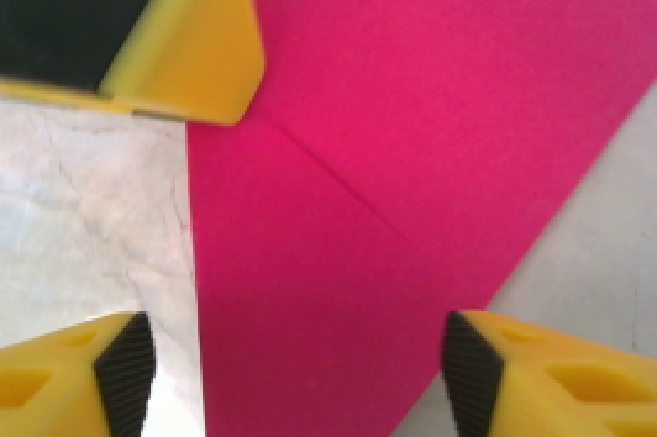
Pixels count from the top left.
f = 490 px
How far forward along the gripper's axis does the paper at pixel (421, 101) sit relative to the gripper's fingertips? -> Around 5.9 cm
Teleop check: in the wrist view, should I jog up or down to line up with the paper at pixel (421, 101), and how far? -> Up by 2.6 cm
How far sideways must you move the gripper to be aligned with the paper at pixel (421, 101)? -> Right by 3.4 cm
